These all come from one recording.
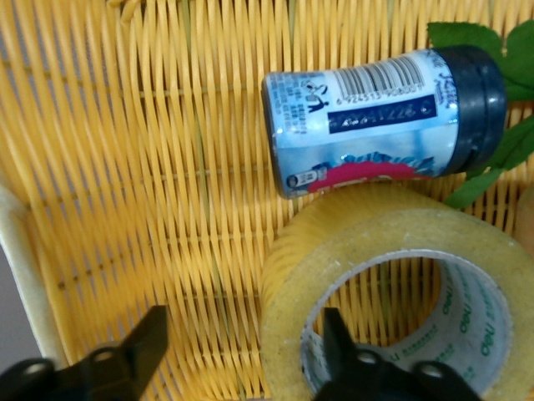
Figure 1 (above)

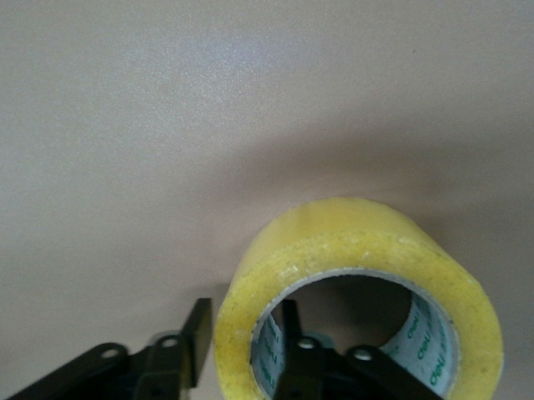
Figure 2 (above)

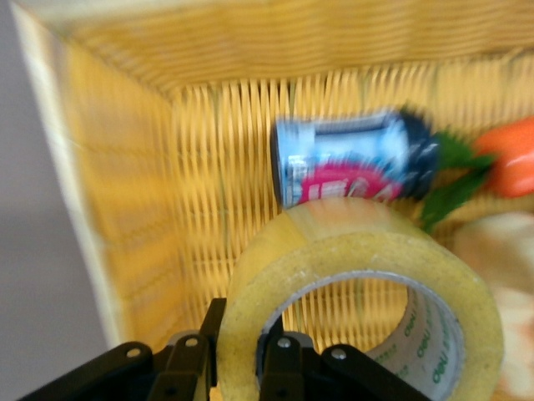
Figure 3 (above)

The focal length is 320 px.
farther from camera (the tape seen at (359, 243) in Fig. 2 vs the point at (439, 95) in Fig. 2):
the point at (439, 95) in Fig. 2
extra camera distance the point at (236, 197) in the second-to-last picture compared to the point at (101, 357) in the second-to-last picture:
2.5 inches
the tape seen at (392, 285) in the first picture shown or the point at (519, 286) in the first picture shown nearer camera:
the point at (519, 286) in the first picture shown
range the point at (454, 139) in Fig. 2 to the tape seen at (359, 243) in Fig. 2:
3.0 inches
